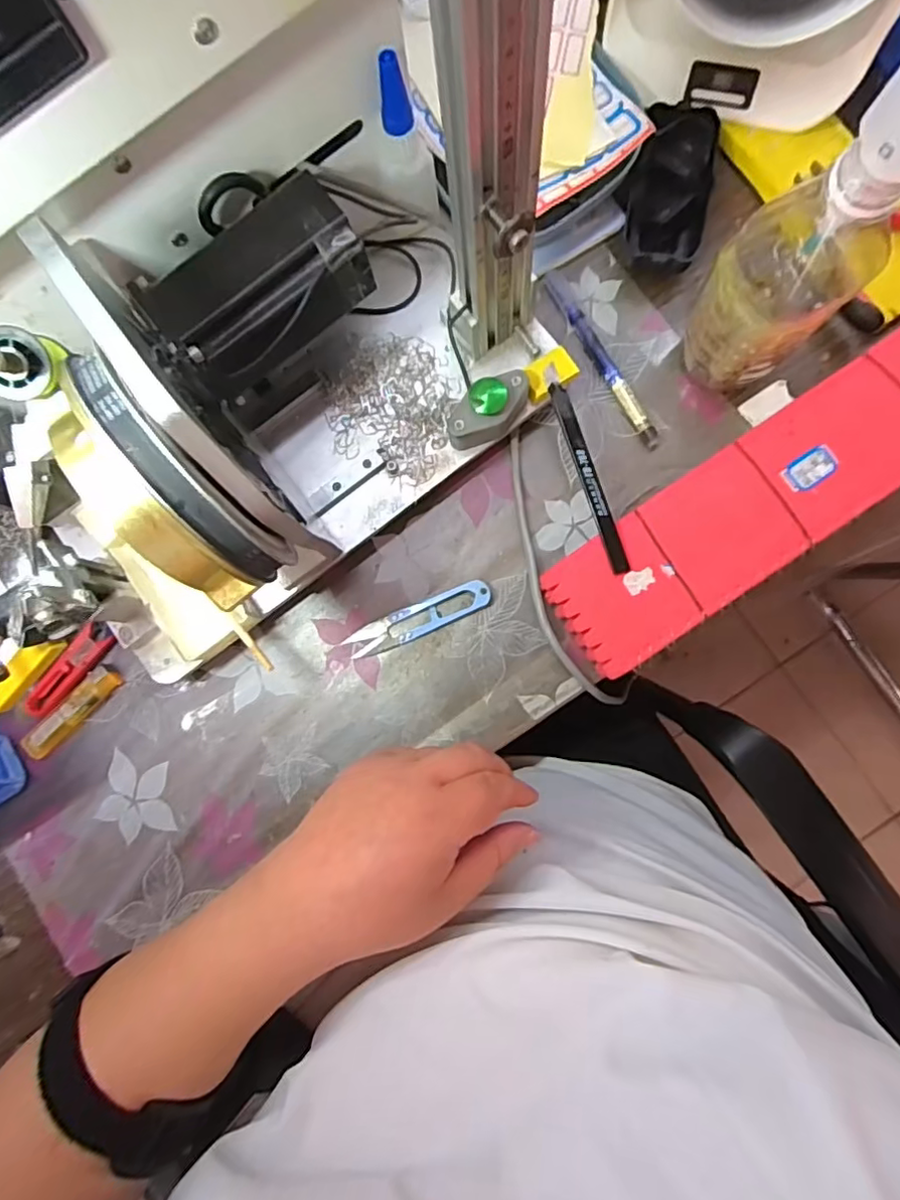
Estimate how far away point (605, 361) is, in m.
0.40
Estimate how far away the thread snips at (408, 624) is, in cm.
40.0
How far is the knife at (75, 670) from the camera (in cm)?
41.9
